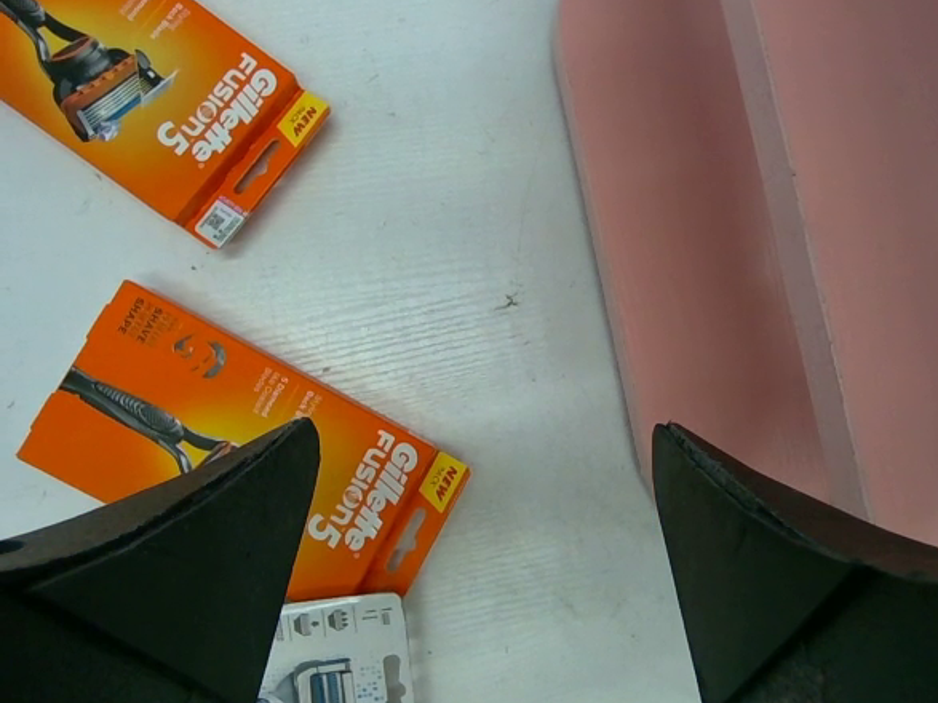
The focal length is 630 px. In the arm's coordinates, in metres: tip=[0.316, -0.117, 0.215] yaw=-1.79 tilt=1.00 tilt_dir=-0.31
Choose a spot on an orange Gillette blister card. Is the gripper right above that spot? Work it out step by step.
Orange Gillette blister card: at (119, 64)
Going straight down, the gripper lands at: (453, 428)
Gap right in the picture ~ -0.173 m
Gap up in the picture ~ 0.181 m
Picture right, in the arm's axes = (cos(yaw), sin(yaw)) = (cos(-1.79), sin(-1.79)) = (-0.217, -0.976)
Picture up, in the arm's axes = (-sin(yaw), cos(yaw)) = (0.976, -0.217)
Move = gap right * picture right + gap up * picture up = -0.173 * (-0.217, -0.976) + 0.181 * (0.976, -0.217) = (0.214, 0.130) m
New position = tip + move = (0.316, -0.117) + (0.214, 0.130) = (0.530, 0.013) m
Distance to move = sqrt(0.214**2 + 0.130**2) = 0.250 m
Lined up (within 0.02 m)? 0.250 >= 0.02, so no
